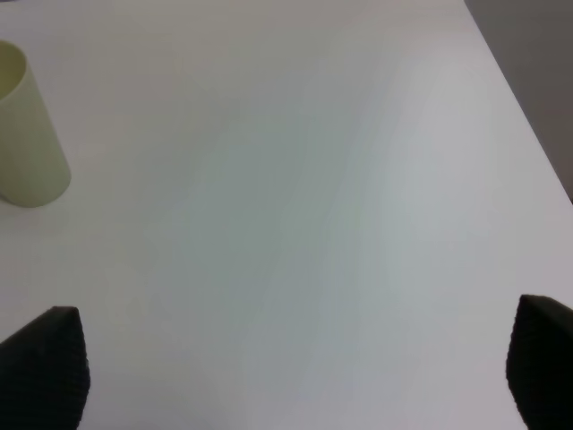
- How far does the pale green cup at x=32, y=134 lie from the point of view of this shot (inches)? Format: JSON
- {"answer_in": 15.2}
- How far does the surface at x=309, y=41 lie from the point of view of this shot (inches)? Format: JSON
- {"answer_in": 23.1}
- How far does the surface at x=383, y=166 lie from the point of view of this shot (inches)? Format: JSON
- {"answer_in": 18.9}
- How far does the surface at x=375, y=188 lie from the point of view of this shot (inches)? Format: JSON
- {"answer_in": 18.3}
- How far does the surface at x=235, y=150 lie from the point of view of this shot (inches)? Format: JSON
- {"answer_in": 19.1}
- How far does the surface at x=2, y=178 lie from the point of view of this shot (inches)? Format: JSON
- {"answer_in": 15.8}
